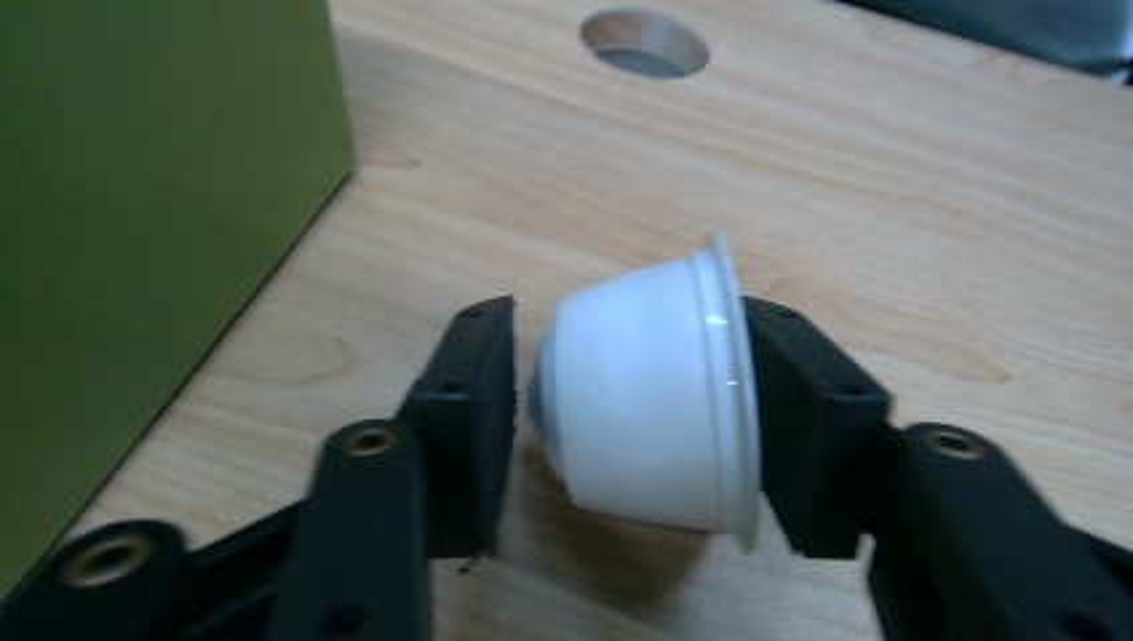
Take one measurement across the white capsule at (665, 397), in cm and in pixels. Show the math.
Actual size ≈ 3.2 cm
Edge pixels: (530, 411), (753, 389)
Size in pixels = √((753 - 530)² + (411 - 389)²) = 224 px
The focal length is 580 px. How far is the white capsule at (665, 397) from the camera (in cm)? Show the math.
Depth = focal length × actual size / size in pixels = 580 × 3.2 / 224 = 8.3 cm
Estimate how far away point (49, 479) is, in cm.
9.0
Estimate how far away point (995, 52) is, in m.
0.257
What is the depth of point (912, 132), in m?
0.208
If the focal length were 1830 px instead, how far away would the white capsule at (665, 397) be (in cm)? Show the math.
Depth = focal length × actual size / size in pixels = 1830 × 3.2 / 224 = 26.1 cm
